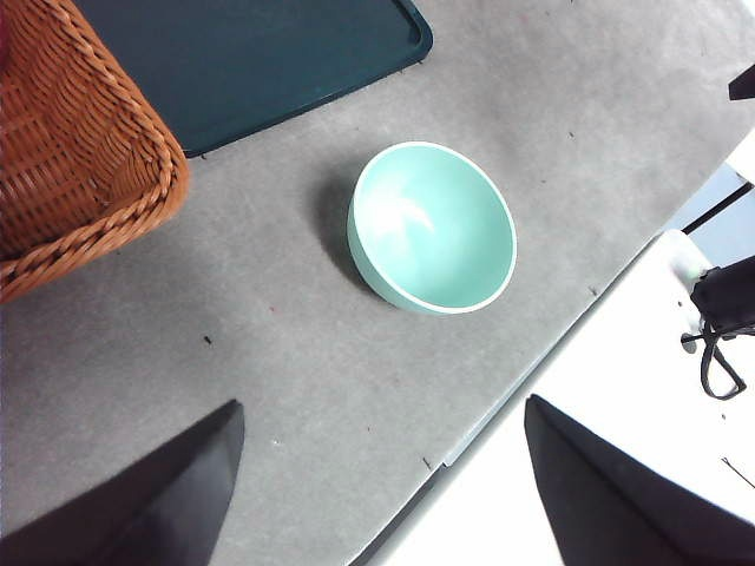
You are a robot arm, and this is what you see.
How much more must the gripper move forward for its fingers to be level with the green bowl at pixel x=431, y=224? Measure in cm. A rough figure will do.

Something like 30 centimeters.

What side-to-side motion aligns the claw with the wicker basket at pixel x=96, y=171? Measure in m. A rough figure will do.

My estimate is 0.17 meters to the left.

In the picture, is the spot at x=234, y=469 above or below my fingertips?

In the picture, the spot at x=234, y=469 is below the fingertips.

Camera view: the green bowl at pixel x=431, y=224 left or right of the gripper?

Looks like right.

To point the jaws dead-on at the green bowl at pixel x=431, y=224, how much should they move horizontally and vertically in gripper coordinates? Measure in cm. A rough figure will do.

It's 3 centimeters to the right and 3 centimeters down in the gripper's frame.

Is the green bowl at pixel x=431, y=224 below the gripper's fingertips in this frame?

No.

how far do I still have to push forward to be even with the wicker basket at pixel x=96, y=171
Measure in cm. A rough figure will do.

Around 20 centimeters forward.

